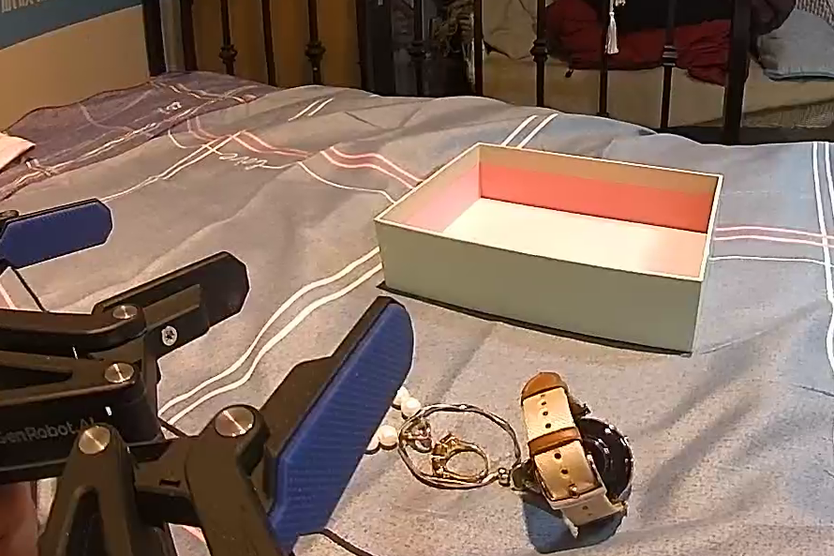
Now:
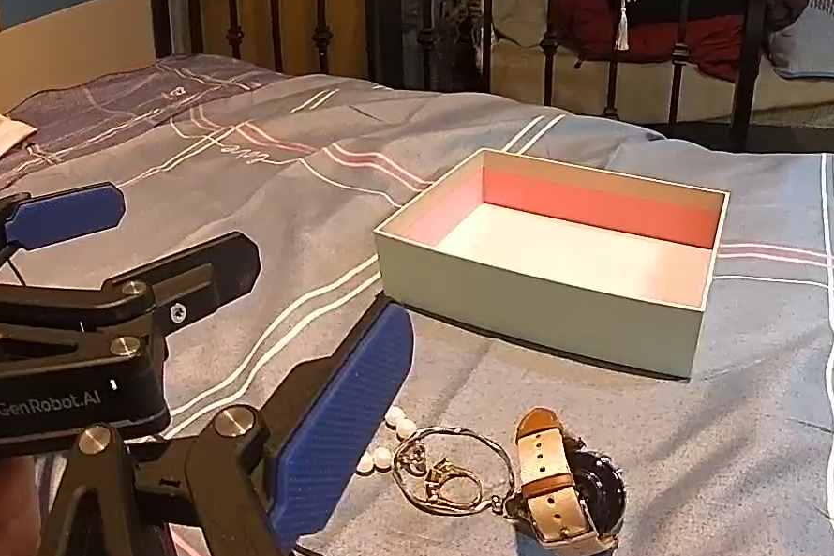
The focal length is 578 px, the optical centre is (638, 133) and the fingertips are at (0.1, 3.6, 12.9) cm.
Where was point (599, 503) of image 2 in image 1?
[606, 468]
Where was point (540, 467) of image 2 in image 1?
[545, 423]
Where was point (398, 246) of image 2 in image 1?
[400, 233]
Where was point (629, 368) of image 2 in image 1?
[631, 344]
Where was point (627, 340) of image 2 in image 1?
[628, 317]
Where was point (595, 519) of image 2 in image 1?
[603, 478]
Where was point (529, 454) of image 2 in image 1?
[535, 413]
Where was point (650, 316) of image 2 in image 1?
[650, 289]
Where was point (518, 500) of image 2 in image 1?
[525, 468]
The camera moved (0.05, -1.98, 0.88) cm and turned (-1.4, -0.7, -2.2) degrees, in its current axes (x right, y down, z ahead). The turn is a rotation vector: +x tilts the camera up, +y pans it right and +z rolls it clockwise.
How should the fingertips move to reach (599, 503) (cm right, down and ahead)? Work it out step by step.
Same point in image 1: (606, 468)
Lens distortion: too large to triangulate
Depth by eye: about 19.6 cm
Right of the camera: about -1.6 cm
Down from the camera: about 14.8 cm
Offset = (right, down, depth) - fingertips = (-1.6, 14.8, 19.6) - (0.1, 3.6, 12.9) = (-1.7, 11.2, 6.7) cm
Would closing now pinch that exact spot? no
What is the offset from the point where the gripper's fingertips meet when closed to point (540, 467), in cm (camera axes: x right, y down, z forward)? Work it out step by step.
Same point in image 1: (545, 423)
Lens distortion: too large to triangulate
Depth by eye: about 16.7 cm
Right of the camera: about -3.3 cm
Down from the camera: about 11.1 cm
Offset = (right, down, depth) - fingertips = (-3.3, 11.1, 16.7) - (0.1, 3.6, 12.9) = (-3.4, 7.5, 3.8) cm
Would closing now pinch that exact spot? no
